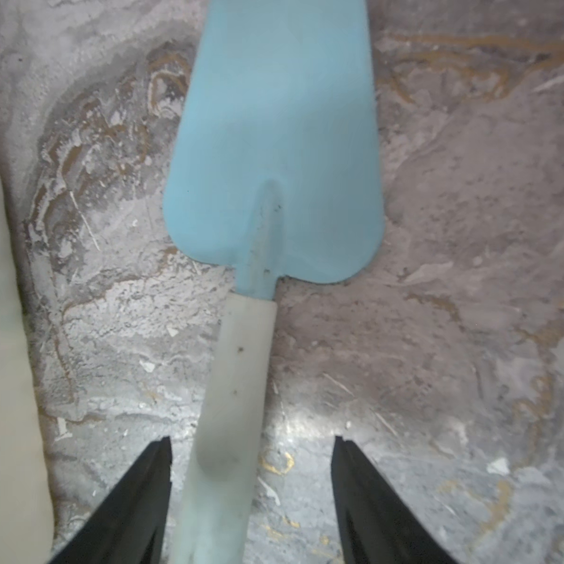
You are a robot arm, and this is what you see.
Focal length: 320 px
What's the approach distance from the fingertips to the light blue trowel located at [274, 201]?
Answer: 4.6 cm more.
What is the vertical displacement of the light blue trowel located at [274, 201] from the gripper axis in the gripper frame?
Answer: I'd say 6.1 cm up.
